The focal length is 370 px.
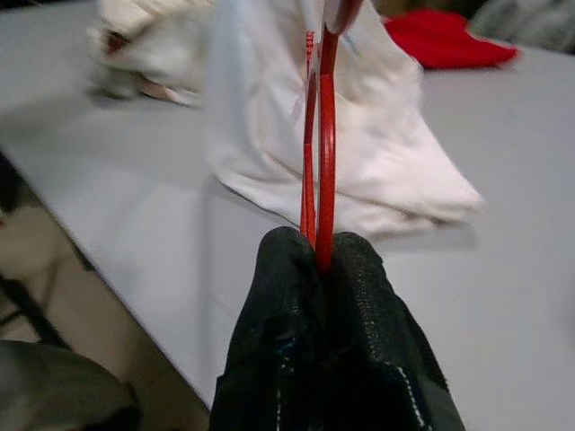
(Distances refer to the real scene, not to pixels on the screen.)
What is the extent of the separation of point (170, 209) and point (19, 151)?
0.668ft

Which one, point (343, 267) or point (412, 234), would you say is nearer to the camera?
point (343, 267)

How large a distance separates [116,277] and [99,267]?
1.8cm

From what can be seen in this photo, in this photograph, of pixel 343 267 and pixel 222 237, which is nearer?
pixel 343 267

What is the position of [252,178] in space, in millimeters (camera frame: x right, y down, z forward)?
(-28, -31, 296)

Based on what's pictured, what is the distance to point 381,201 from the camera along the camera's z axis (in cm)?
25.2

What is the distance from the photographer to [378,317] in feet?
0.21

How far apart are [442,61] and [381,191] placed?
348mm

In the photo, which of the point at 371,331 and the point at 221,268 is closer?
the point at 371,331

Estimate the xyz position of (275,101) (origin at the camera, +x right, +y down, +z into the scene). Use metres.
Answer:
(-0.008, -0.082, 0.258)

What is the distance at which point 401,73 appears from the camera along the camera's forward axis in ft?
0.94

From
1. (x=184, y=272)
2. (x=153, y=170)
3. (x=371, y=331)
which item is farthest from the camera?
(x=153, y=170)

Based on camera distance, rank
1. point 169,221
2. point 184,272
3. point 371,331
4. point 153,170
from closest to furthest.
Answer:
point 371,331 < point 184,272 < point 169,221 < point 153,170

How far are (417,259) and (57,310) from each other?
893 mm

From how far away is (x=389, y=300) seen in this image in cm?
6.8

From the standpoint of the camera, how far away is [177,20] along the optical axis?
428 millimetres

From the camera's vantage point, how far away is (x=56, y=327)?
0.83 metres

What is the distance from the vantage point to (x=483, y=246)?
0.865 ft

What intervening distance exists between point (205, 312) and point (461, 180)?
199mm

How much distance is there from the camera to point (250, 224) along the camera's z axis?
11.13 inches

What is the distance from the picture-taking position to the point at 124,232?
281 mm

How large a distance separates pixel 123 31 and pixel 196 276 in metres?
0.35

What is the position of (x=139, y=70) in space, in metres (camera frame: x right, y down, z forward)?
(-0.169, -0.167, 0.415)
